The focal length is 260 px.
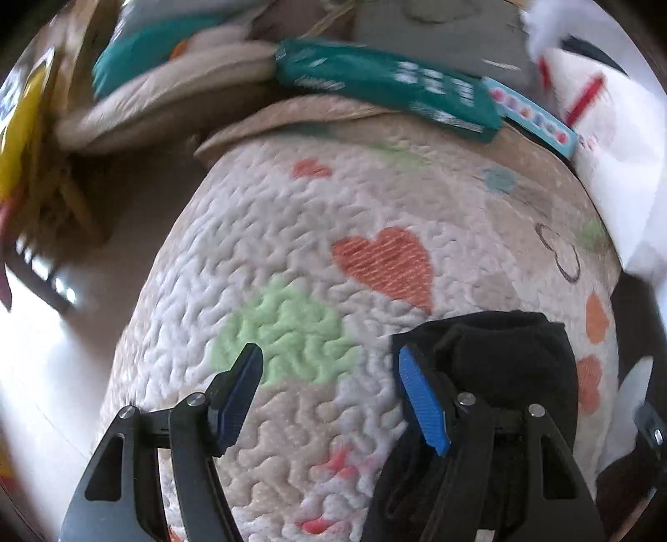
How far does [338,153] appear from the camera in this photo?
0.281 meters

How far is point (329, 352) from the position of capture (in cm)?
17.4

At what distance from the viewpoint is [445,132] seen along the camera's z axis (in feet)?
0.980

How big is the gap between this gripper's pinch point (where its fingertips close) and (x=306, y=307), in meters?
0.061

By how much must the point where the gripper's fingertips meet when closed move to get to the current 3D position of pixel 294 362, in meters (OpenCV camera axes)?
(-0.025, 0.021, 0.036)

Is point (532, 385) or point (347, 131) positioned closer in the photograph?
point (532, 385)

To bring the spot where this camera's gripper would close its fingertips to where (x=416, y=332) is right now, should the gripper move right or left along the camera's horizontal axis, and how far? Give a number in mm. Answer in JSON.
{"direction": "right", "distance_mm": 64}

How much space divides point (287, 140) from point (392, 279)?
0.216m

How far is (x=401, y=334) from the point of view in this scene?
0.611ft

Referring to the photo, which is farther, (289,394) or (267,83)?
(267,83)

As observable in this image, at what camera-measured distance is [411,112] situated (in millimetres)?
280

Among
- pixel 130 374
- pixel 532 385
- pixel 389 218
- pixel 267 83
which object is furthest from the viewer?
pixel 267 83

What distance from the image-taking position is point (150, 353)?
15.7 cm

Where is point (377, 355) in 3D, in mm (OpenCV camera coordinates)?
(33, 55, 179)

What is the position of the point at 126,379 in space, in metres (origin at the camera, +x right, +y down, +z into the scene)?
(-0.169, 0.082, 0.149)

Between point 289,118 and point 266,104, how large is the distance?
2.58 inches

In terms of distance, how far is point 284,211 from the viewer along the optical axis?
8.79 inches

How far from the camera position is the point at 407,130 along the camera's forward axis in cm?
30.6

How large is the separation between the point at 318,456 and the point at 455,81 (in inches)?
18.98

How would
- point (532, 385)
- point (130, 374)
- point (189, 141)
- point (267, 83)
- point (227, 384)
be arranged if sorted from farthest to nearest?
1. point (189, 141)
2. point (267, 83)
3. point (130, 374)
4. point (532, 385)
5. point (227, 384)

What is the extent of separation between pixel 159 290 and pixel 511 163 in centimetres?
48.8

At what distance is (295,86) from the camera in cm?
28.0

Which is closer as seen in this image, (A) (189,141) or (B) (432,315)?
(B) (432,315)

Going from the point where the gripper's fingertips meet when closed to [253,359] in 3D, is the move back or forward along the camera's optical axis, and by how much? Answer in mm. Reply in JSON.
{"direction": "back", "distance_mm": 25}

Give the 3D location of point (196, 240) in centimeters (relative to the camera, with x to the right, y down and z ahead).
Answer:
(-12.1, -3.5, 20.6)

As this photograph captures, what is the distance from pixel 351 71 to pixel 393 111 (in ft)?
0.264

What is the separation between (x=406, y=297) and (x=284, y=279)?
9.9 centimetres
